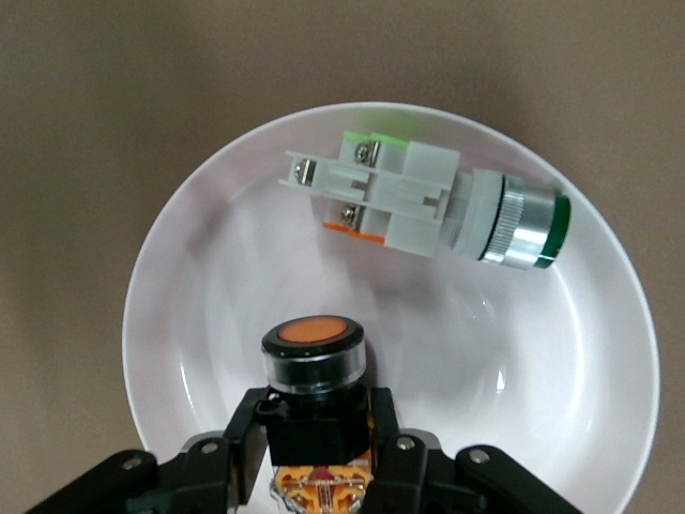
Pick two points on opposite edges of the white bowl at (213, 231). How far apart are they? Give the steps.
True span ≈ 17.2 cm
Edges: (135, 263), (654, 329)
Apparent span = √((654 − 135)² + (329 − 263)²) = 523 px
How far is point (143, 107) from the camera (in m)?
0.166
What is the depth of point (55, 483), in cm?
19.8
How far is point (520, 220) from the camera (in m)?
0.113
